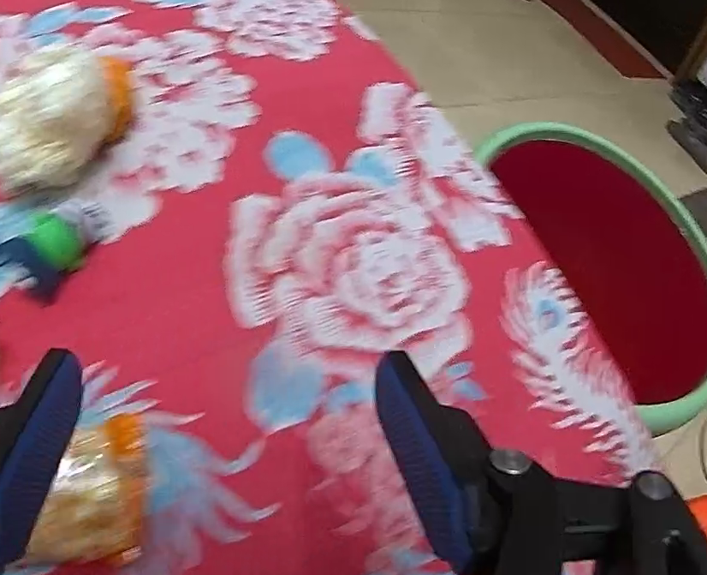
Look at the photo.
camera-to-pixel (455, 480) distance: 8cm
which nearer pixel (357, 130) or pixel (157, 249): pixel (157, 249)
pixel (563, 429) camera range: 22cm
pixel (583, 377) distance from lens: 24cm
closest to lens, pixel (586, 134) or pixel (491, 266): pixel (491, 266)
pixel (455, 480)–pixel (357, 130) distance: 25cm
